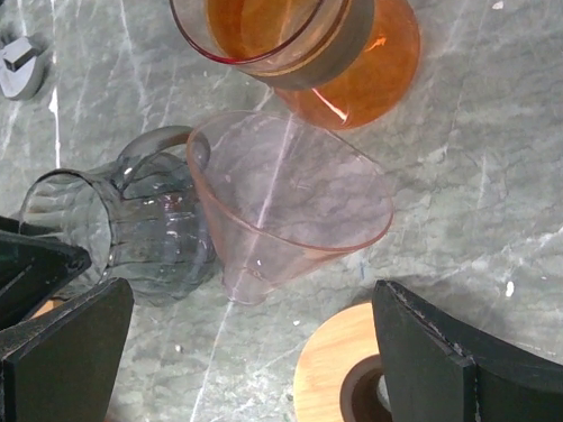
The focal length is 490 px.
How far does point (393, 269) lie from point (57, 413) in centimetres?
22.6

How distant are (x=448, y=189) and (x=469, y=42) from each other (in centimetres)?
8.2

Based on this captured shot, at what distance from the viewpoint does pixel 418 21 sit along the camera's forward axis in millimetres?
285

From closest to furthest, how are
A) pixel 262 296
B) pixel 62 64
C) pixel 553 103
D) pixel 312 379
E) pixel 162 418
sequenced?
pixel 553 103, pixel 312 379, pixel 262 296, pixel 162 418, pixel 62 64

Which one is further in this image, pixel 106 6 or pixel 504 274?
pixel 106 6

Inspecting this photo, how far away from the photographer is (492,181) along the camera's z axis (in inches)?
10.63

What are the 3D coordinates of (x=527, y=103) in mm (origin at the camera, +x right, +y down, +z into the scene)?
(131, -57, 263)

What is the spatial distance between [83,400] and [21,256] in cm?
16.1

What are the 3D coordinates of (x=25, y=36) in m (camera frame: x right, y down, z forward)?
(-0.213, -0.145, 0.402)

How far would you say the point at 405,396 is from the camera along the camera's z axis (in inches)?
4.43

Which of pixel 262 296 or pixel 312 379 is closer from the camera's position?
pixel 312 379

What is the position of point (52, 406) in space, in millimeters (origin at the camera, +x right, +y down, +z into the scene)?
(-45, 39, 94)

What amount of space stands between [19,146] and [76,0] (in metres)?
0.134

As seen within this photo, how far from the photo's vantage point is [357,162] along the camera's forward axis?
0.985 ft

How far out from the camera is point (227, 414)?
341mm

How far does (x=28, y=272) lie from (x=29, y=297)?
1.4 cm

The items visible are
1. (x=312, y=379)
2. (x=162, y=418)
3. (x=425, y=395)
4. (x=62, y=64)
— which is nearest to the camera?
(x=425, y=395)

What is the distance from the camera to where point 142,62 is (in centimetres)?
36.6

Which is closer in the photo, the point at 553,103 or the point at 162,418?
the point at 553,103

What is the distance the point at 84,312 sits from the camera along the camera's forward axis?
4.38 inches

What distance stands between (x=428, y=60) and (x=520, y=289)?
0.138 m

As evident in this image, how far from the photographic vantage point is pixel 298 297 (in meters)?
0.318

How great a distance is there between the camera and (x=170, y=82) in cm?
35.6
